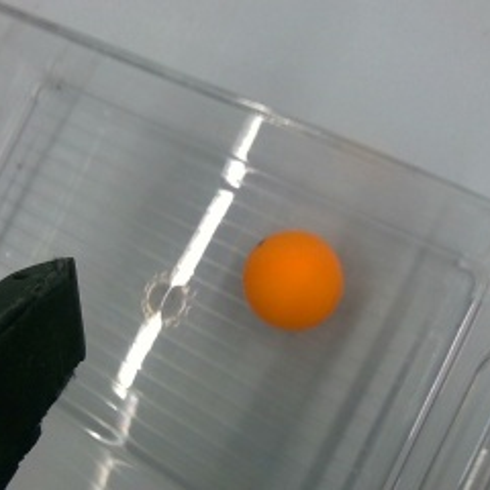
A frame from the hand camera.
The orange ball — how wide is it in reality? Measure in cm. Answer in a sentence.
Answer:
The orange ball measures 3.9 cm across.
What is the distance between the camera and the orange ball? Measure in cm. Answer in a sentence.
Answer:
Relative to the camera, the orange ball sits at a depth of 16.9 cm.
